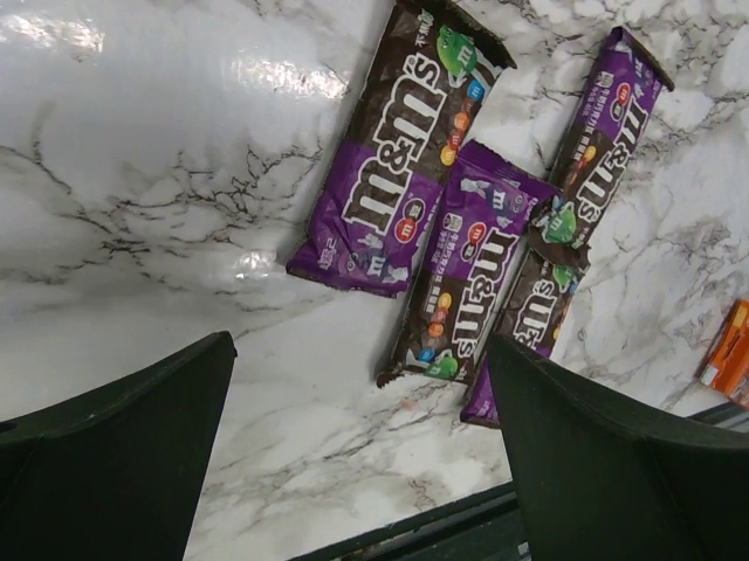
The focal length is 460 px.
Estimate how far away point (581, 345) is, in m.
0.343
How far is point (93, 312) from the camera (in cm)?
16.3
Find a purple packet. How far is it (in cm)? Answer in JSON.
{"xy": [489, 199], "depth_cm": 22.5}
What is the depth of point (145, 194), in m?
0.160
